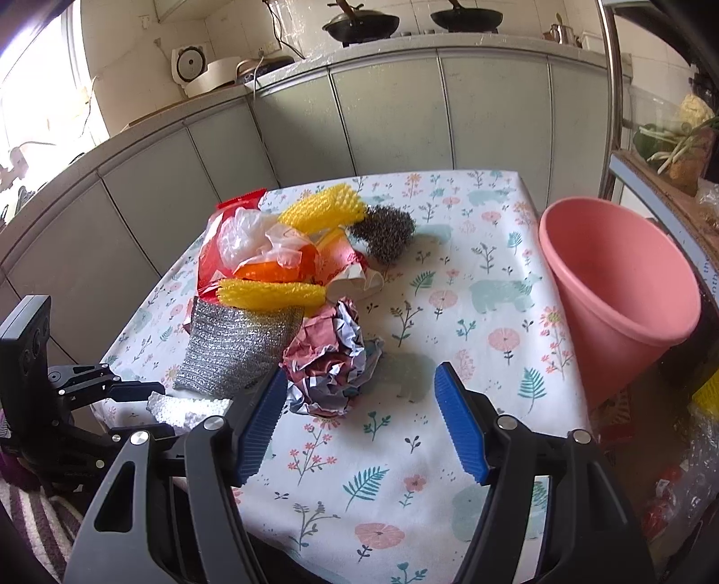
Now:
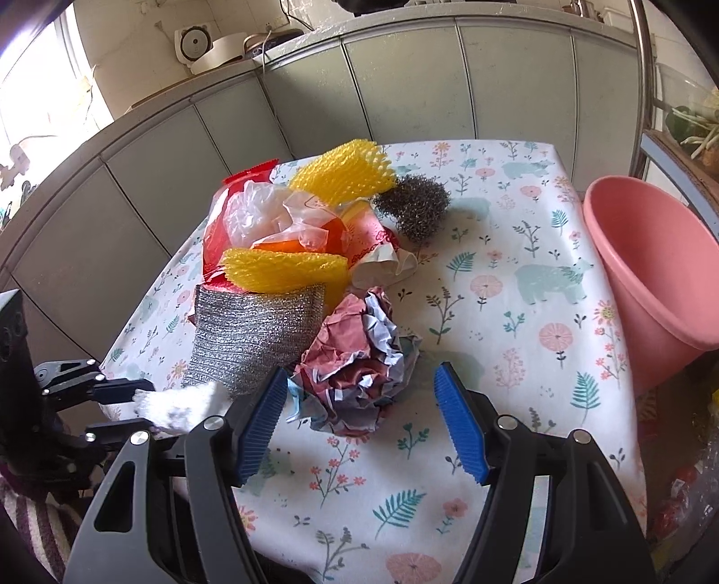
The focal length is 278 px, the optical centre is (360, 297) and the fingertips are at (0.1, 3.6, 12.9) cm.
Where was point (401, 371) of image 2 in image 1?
[363, 362]
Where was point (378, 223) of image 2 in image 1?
[350, 247]
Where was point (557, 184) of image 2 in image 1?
[516, 208]
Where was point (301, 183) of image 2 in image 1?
[284, 220]
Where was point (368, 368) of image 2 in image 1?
[336, 359]
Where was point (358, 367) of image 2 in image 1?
[329, 359]
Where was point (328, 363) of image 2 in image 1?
[305, 356]
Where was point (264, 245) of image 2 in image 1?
[248, 265]
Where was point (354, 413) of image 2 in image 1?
[326, 401]
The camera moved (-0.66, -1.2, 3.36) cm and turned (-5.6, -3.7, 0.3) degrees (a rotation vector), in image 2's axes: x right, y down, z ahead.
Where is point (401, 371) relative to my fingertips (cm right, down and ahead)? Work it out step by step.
Match in image 1: (363, 362)
Lens distortion: small
Without the rotation = (363, 362) rotated by (5.6, 3.7, -0.3) degrees = (381, 334)
Parallax in y = 334 - 371 = -37 px
Pixels from centre = 334 - 297 = 37 px
Depth = (focal length · move down - pixels from centre · move ahead) / parallax = (278 · (-1.2) - 37 · 3.36) / (-37) = (-333.6 - 124.32) / (-37) = -457.92 / (-37) = 12.4 cm
Right of the camera = (x - centre x) · depth / focal length = (401 - 360) · 12.4 / 278 = 1.8 cm
Down from the camera = (y - centre y) · depth / focal length = (371 - 297) · 12.4 / 278 = 3.3 cm
From the fingertips = (right, down, depth) - fingertips = (1.8, 3.3, 12.4) - (0.1, 3.6, 12.9) = (1.7, -0.3, -0.5) cm
Between the fingers? yes
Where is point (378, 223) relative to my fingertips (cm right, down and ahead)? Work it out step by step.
Match in image 1: (350, 247)
Lens distortion: too large to triangulate
Depth ≈ 19.0 cm
Right of the camera = (x - centre x) · depth / focal length = (378 - 360) · 19.0 / 278 = 1.2 cm
Down from the camera = (y - centre y) · depth / focal length = (223 - 297) · 19.0 / 278 = -5.1 cm
From the fingertips = (right, down, depth) - fingertips = (1.2, -5.1, 19.0) - (0.1, 3.6, 12.9) = (1.1, -8.7, 6.1) cm
Between the fingers? no
